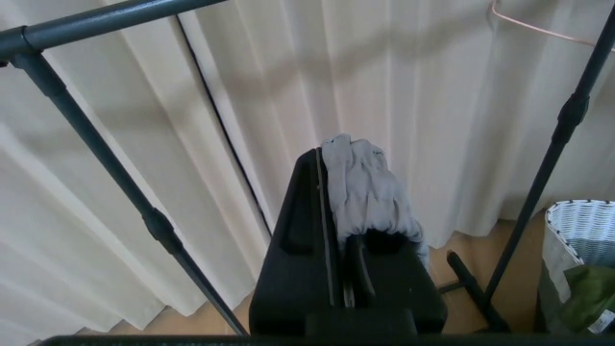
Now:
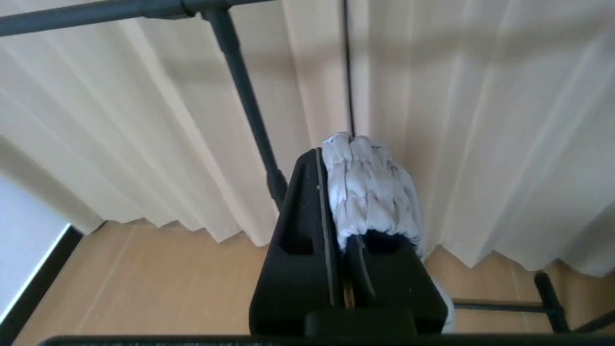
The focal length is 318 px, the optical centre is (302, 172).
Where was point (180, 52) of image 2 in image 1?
[37, 123]
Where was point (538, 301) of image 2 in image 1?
[455, 278]
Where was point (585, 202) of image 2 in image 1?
[453, 178]
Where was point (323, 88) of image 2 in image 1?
[200, 131]
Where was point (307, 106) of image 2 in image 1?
[193, 152]
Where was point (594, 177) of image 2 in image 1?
[449, 156]
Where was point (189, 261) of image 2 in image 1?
out of view
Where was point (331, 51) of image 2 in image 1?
[194, 93]
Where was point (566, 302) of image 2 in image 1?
[475, 271]
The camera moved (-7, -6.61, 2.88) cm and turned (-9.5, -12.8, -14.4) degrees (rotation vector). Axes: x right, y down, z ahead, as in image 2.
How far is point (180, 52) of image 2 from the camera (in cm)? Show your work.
In image 1: (37, 123)
Lens distortion: small
With the camera's turn undone = (37, 123) rotated by (9.5, 12.8, 14.4) degrees = (153, 27)
Disparity in x = 153 - 180 = -27 px
Pixels from centre = 153 - 302 = -149 px
Depth = (focal length × move right - pixels from centre × move ahead) / disparity = (318 × (-7) - (-149) × 2.88) / (-27) = (-2226 - (-429.12)) / (-27) = -1796.88 / (-27) = 66.6 cm
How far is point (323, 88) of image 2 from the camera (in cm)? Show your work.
In image 1: (200, 131)
Lens distortion: small
With the camera's turn undone = (200, 131) rotated by (9.5, 12.8, 14.4) degrees = (291, 63)
Disparity in x = 291 - 323 = -32 px
Pixels from centre = 291 - 302 = -11 px
Depth = (focal length × move right - pixels from centre × move ahead) / disparity = (318 × (-7) - (-11) × 2.88) / (-32) = (-2226 - (-31.68)) / (-32) = -2194.32 / (-32) = 68.6 cm
